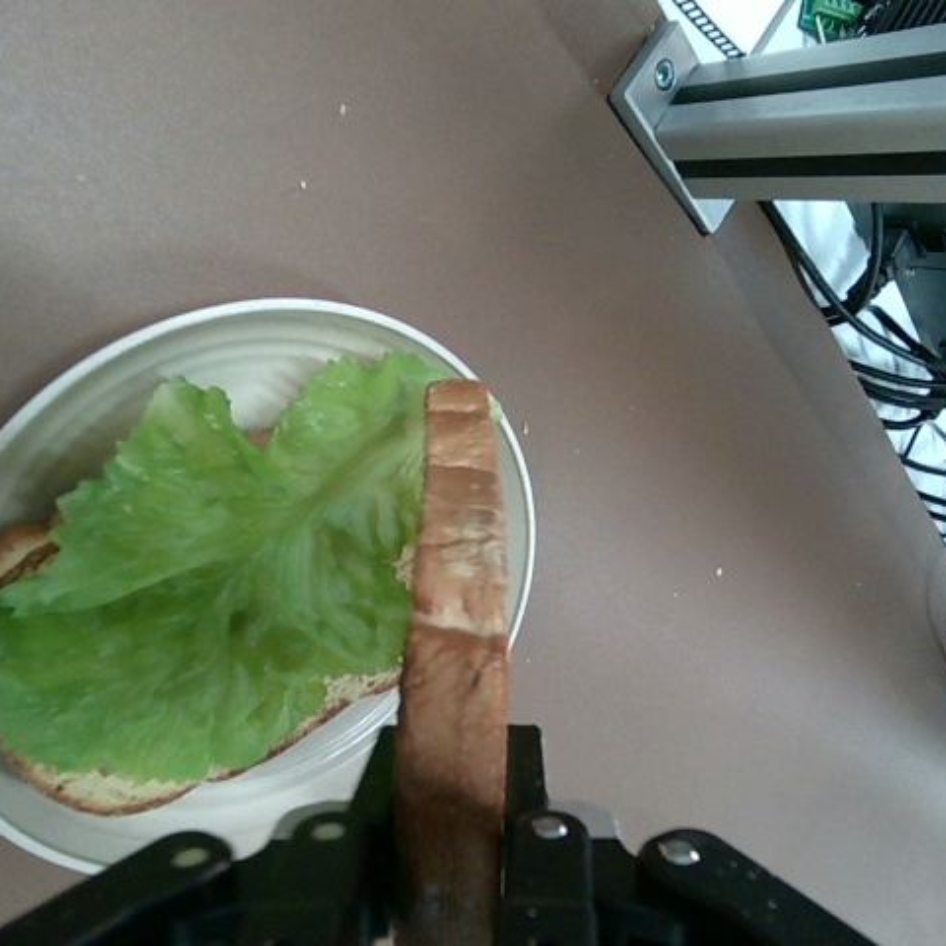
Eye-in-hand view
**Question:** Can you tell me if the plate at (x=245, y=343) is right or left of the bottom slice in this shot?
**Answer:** right

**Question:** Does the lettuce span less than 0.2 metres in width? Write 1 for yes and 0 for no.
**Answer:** 1

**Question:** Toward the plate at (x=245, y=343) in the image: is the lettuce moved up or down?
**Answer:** up

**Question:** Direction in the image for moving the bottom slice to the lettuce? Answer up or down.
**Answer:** up

